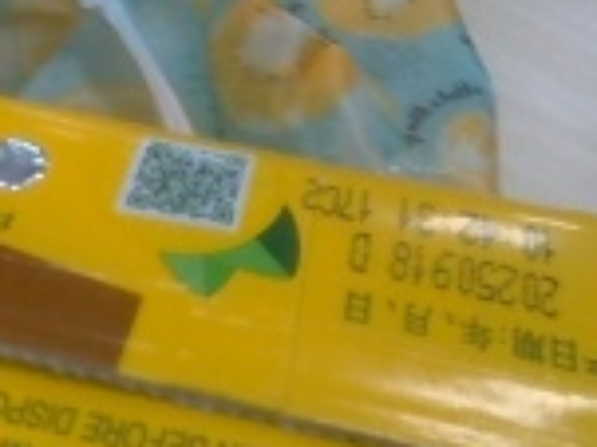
- Guess how far the spot at pixel x=45, y=373 is from the lens.
- 68 millimeters.
- Distance, the spot at pixel x=144, y=322 to the yellow drink carton at x=235, y=421?
- 12 millimeters.
- In terms of distance to the camera, which is greater: the spot at pixel x=519, y=318 or the spot at pixel x=353, y=81?
- The spot at pixel x=353, y=81.
- I'm wondering how far the spot at pixel x=45, y=373 is from the spot at pixel x=519, y=318.
- 42 millimeters.
- What is the distance between the camera and the yellow drink carton at x=235, y=421?
- 68 millimeters.
- Check which of the spot at pixel x=484, y=37 and the spot at pixel x=144, y=322 is farther from the camera.
- The spot at pixel x=484, y=37.
- I'd like the distance from the camera to the spot at pixel x=243, y=310.
- 76 millimeters.
- What's the distance between the spot at pixel x=243, y=310 and the spot at pixel x=353, y=81?
- 152 millimeters.
